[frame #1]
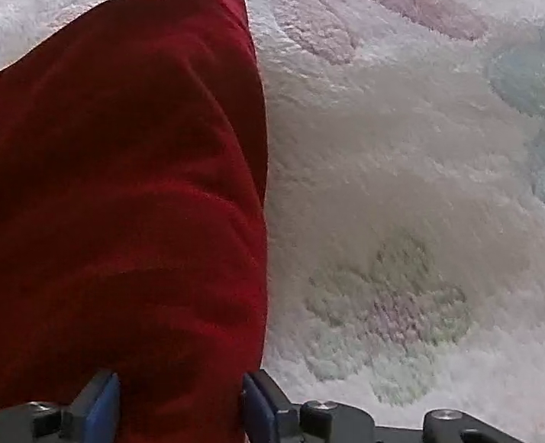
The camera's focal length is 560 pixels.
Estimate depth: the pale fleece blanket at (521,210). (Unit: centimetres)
22.8
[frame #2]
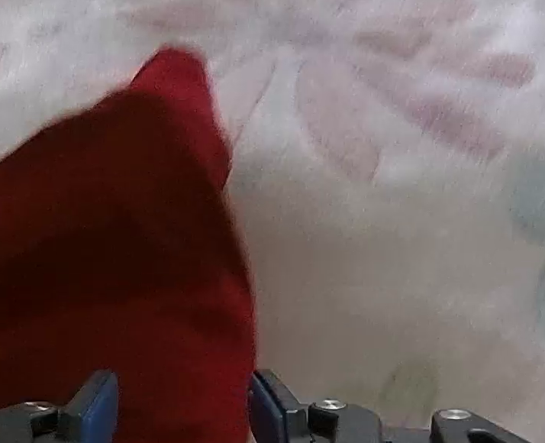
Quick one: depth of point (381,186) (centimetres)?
29.8
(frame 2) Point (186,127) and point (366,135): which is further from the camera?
point (366,135)
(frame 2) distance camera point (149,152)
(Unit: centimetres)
20.3
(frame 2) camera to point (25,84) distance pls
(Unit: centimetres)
38.3
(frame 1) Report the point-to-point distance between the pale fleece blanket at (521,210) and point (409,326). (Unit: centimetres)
7.5
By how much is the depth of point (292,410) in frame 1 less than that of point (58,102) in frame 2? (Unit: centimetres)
26.2
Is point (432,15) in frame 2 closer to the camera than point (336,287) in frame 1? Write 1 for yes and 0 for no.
0
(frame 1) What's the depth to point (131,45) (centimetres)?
19.9
